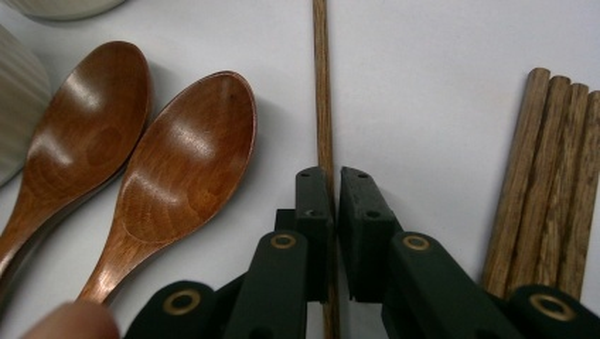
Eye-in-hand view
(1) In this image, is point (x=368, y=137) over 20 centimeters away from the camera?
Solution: no
